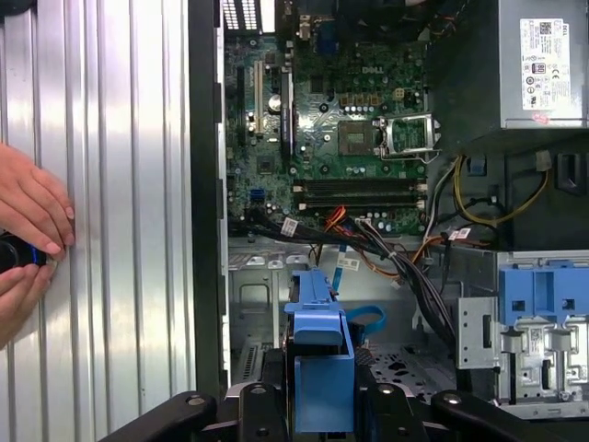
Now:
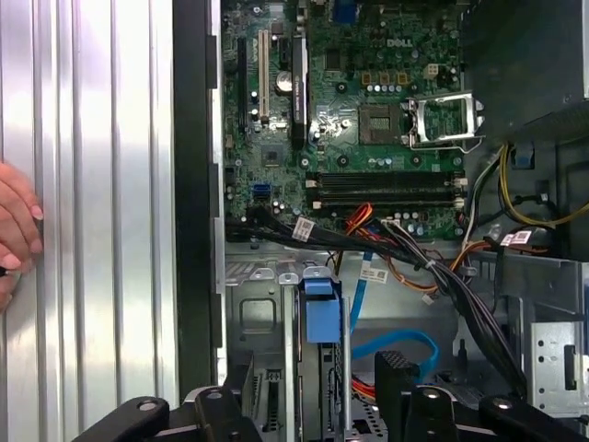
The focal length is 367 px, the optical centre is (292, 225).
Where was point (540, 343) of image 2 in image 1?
[465, 313]
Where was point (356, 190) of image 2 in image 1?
[335, 194]
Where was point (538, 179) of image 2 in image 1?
[490, 183]
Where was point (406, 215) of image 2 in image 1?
[376, 214]
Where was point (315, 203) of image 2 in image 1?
[301, 205]
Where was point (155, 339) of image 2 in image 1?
[168, 318]
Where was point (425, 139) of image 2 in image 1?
[393, 151]
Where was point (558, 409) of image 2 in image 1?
[477, 362]
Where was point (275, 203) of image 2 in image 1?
[268, 205]
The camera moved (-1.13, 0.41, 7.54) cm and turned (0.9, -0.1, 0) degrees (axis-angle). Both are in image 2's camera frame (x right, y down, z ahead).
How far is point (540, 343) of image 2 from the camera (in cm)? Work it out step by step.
Same point in image 1: (465, 313)
Lens distortion: small
Corrected for the turn = (465, 313) rotated by (-0.9, 0.1, 0) degrees = (466, 319)
Disparity in x = 466 - 540 = -74 px
Pixels from centre = 466 - 292 = 174 px
Depth = (focal length * move right - pixels from centre * move ahead) / disparity = (367 * (-1.13) - 174 * 7.54) / (-74) = (-414.71 - 1311.96) / (-74) = -1726.67 / (-74) = 23.3 cm
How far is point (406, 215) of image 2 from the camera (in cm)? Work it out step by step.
Same point in image 1: (376, 214)
Lens distortion: small
Corrected for the turn = (376, 214) rotated by (-0.9, 0.1, 0) degrees = (377, 220)
Disparity in x = 377 - 406 = -29 px
Pixels from centre = 377 - 292 = 85 px
Depth = (focal length * move right - pixels from centre * move ahead) / disparity = (367 * (-1.13) - 85 * 7.54) / (-29) = (-414.71 - 640.9) / (-29) = -1055.61 / (-29) = 36.4 cm
